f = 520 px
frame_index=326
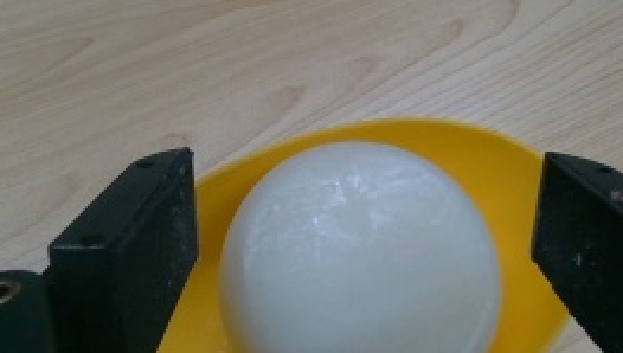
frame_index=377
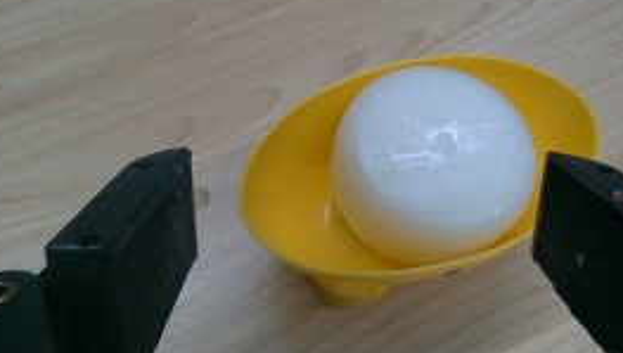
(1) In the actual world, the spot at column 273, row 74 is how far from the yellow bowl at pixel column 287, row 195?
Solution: 9.3cm.
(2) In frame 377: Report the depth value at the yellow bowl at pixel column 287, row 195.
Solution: 17.9cm.
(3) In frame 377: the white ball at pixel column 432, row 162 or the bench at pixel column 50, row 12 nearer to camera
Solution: The white ball.
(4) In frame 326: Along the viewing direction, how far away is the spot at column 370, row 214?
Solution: 11.7cm.
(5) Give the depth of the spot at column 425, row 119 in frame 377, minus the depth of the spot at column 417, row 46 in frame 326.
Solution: -6.1cm.
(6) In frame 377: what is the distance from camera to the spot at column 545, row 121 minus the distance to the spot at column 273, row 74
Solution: -6.2cm.
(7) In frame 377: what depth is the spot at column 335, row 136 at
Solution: 18.7cm.
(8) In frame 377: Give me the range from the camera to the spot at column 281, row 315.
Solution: 19.7cm.
